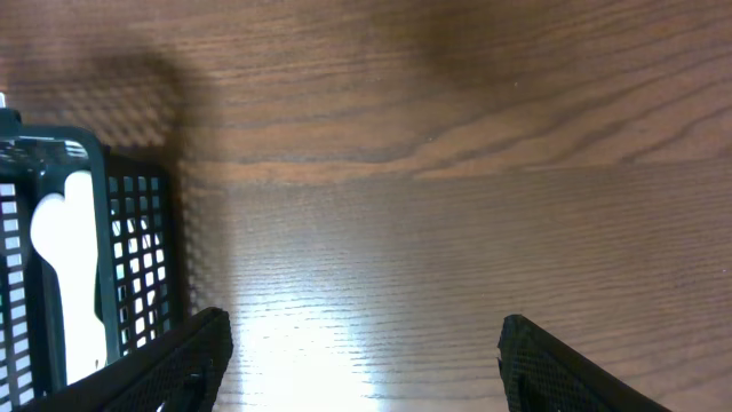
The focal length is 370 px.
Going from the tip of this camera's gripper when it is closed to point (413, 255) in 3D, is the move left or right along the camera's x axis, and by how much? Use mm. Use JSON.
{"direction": "right", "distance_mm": 36}

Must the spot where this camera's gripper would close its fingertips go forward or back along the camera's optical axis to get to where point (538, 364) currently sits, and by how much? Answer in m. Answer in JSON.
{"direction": "back", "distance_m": 0.020}

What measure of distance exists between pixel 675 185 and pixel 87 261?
0.415m

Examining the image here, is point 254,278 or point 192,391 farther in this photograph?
point 254,278

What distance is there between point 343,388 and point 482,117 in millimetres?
220

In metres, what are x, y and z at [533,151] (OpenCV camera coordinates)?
(0.118, -0.037, 0.256)

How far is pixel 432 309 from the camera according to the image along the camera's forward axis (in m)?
0.267

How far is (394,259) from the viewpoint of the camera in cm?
26.6

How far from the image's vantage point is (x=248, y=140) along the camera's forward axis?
0.266 m

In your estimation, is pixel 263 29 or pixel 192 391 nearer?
pixel 192 391

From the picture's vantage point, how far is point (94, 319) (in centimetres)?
26.6

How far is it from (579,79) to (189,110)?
274 millimetres

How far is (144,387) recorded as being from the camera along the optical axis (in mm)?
60

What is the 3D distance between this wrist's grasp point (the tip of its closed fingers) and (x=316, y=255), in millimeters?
177

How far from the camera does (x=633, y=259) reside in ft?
0.842

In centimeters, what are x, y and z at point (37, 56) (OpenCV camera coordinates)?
(-23.9, -10.8, 27.0)

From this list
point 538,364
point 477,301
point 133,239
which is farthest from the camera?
point 477,301

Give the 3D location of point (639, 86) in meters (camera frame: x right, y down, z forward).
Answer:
(0.188, -0.080, 0.249)

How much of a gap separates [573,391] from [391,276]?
8.06 inches

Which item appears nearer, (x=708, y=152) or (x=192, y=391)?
(x=192, y=391)

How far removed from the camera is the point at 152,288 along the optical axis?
23.7 centimetres

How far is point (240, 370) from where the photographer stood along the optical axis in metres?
0.278

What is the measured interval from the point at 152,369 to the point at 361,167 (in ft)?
0.691

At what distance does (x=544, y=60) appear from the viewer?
251 mm

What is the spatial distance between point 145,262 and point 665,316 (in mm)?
351

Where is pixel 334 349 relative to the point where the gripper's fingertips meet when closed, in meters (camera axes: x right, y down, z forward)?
(-0.020, 0.072, 0.178)

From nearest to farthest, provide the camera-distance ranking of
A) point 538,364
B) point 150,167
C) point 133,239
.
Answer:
point 538,364 < point 133,239 < point 150,167
